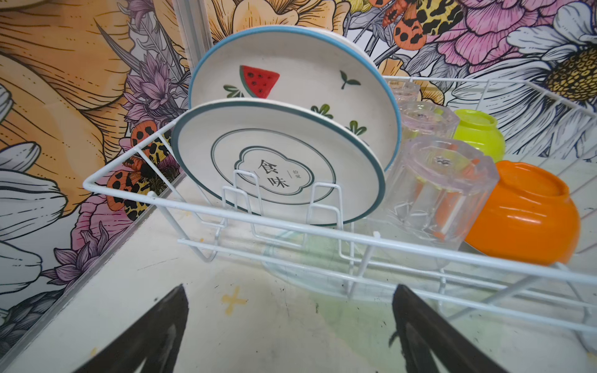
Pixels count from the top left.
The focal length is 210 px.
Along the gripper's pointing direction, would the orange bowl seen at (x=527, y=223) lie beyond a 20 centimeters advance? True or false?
False
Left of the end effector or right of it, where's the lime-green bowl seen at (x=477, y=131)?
right
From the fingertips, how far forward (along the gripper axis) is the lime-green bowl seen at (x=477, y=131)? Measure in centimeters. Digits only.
21.4
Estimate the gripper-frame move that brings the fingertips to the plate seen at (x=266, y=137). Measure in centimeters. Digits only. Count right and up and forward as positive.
(-1.7, 4.3, 9.4)
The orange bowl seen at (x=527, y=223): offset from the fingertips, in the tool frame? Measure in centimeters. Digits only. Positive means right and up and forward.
(21.0, -2.7, 8.4)
